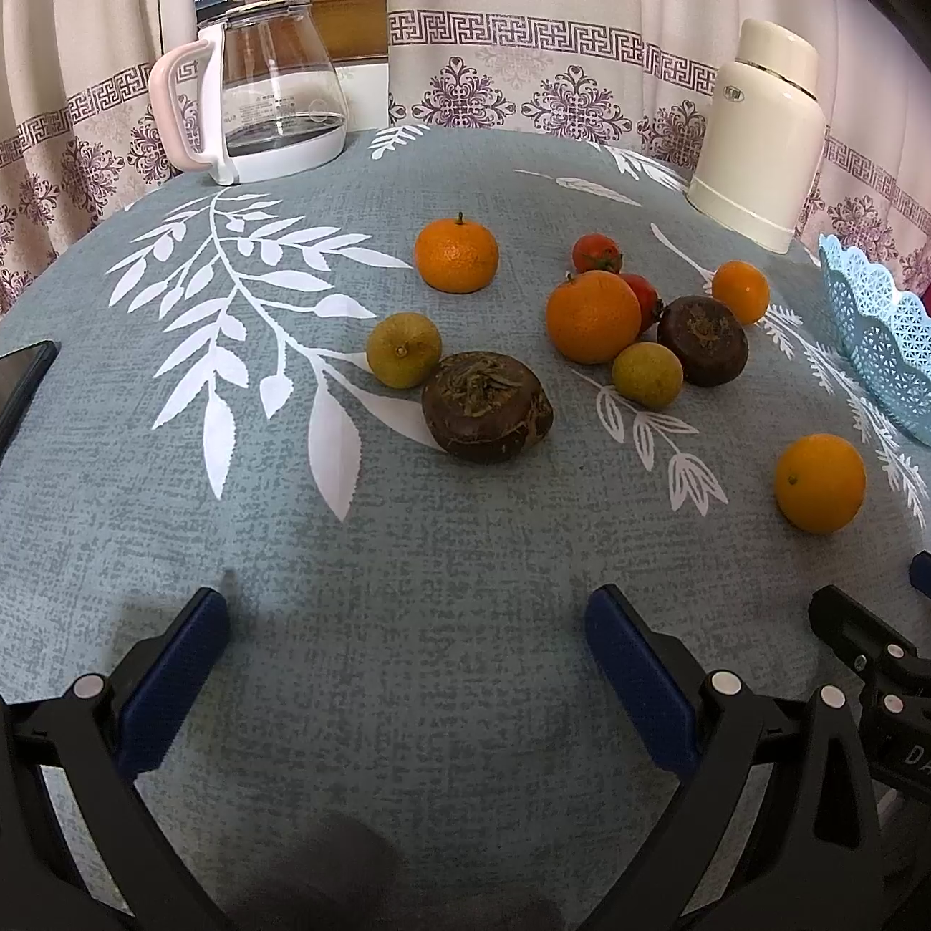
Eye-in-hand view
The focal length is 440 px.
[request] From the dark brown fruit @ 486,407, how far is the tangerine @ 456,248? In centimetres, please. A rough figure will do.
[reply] The distance is about 10 centimetres.
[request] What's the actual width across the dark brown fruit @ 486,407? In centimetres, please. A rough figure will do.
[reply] 4 centimetres or so.
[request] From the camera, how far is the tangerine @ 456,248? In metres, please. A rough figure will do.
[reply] 0.18 metres from the camera.
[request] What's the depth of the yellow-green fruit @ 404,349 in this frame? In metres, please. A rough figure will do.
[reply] That's 0.14 metres.
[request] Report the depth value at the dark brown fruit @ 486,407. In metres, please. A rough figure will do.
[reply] The dark brown fruit @ 486,407 sits about 0.13 metres away.
